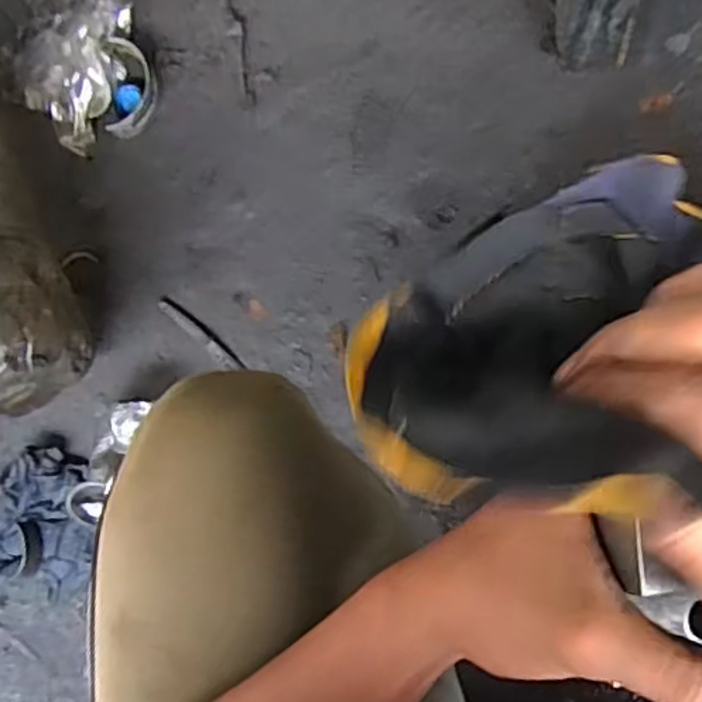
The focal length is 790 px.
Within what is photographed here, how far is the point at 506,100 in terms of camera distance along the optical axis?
0.72 meters

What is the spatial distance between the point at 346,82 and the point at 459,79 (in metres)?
0.10

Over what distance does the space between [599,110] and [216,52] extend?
13.82 inches

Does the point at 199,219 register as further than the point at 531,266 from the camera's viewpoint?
Yes

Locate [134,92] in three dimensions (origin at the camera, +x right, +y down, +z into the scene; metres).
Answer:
(-0.199, -0.232, 0.777)

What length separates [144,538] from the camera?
338 mm

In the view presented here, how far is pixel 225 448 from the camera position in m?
0.33

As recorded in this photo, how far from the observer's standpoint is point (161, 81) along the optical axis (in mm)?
784

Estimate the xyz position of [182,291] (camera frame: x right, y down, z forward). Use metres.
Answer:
(-0.156, -0.050, 0.752)

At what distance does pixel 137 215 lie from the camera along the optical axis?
2.527 ft

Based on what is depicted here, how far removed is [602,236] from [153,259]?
57.9cm

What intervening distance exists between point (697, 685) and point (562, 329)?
0.363ft

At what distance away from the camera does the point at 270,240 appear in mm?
742

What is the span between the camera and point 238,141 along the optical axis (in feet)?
2.51

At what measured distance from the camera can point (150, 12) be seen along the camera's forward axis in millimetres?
798

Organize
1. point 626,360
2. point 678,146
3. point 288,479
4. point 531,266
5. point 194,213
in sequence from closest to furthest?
point 626,360 < point 531,266 < point 288,479 < point 678,146 < point 194,213

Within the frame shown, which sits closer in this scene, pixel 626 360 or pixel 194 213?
pixel 626 360

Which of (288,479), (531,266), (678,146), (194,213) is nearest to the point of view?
(531,266)

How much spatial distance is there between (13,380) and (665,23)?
0.57 m

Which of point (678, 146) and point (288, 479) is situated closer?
point (288, 479)

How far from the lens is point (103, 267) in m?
0.77

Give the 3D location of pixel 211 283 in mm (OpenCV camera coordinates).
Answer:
(-129, -58, 749)

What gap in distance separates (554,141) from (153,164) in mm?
368
